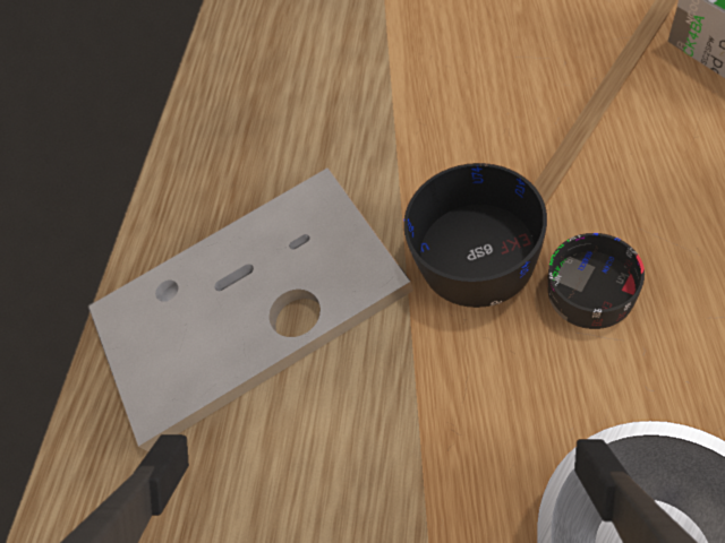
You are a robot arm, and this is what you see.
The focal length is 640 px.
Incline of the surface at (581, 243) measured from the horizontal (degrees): 89 degrees
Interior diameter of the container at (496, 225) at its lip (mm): 63 mm
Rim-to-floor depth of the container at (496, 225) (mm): 29 mm
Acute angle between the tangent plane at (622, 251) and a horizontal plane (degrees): 88 degrees
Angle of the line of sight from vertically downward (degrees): 31 degrees
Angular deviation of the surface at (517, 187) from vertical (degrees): 5 degrees
